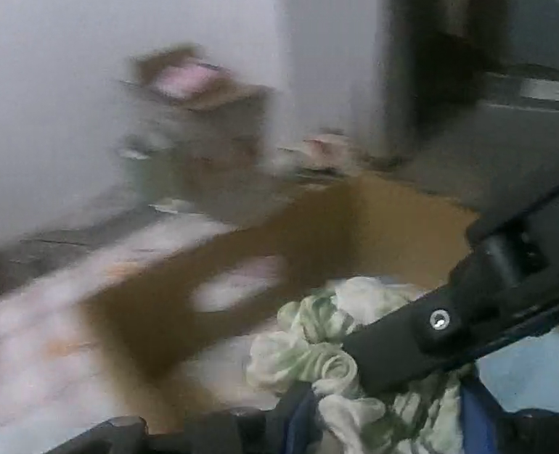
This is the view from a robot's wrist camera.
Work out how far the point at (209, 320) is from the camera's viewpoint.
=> Roughly 18.0in.
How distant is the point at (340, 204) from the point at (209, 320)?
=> It's about 6.4in.
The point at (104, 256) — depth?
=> It's roughly 26.5in from the lens.
